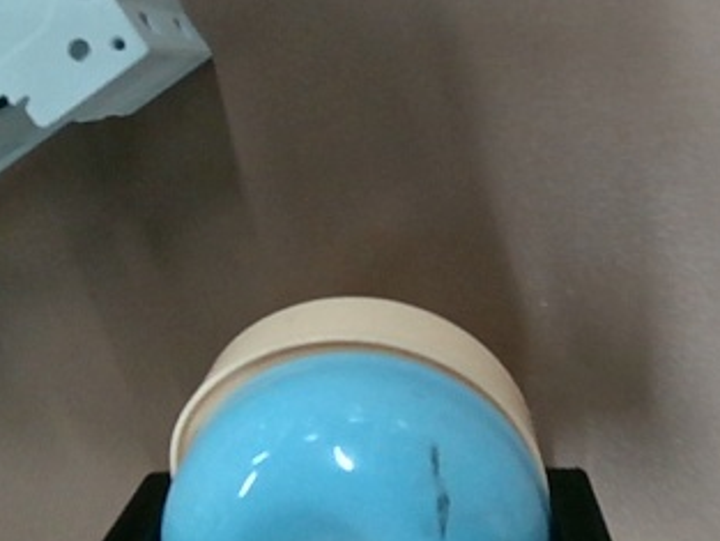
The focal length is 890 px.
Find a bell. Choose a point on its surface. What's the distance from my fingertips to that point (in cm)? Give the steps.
Where the fingertips would meet: pixel (365, 507), depth ~ 16.4 cm
Bell: pixel (357, 516), depth ~ 11.6 cm
Ahead = object depth - fingertip depth = 11.6 - 16.4 = -4.8 cm
Right of the fingertips ~ 0.2 cm
Down from the fingertips ~ -1.6 cm
Straight-line distance = sqrt(ahead**2 + right**2 + down**2) = sqrt((-4.8)**2 + 0.2**2 + (-1.6)**2) = 5.1 cm
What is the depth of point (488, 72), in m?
0.16
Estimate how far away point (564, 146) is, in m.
0.16
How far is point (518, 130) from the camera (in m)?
0.16
